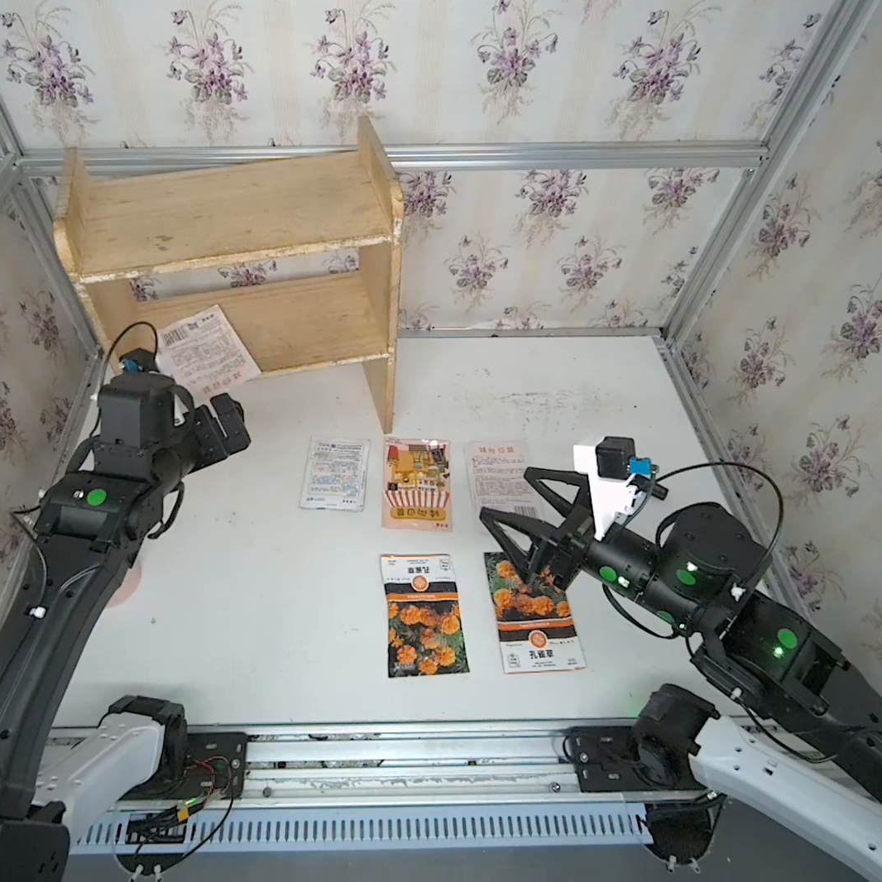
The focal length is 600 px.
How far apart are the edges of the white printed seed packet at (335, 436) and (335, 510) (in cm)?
13.5
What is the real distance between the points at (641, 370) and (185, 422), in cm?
91.0
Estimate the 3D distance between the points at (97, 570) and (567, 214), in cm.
95.3
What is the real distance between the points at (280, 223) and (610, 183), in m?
0.613
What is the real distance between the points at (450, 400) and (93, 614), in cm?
76.9
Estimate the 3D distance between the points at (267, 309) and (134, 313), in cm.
20.9
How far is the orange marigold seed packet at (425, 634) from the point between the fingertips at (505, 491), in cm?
32.0
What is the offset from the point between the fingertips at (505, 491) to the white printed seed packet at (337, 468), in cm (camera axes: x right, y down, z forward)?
-19.6, 2.5, 38.5
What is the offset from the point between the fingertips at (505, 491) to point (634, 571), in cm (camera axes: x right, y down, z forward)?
9.4, 5.6, -9.3
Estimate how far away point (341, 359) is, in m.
0.904
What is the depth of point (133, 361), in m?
0.648
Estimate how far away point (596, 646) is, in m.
0.839
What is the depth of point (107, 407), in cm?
52.9
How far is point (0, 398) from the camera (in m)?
0.956
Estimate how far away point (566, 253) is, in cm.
115.0
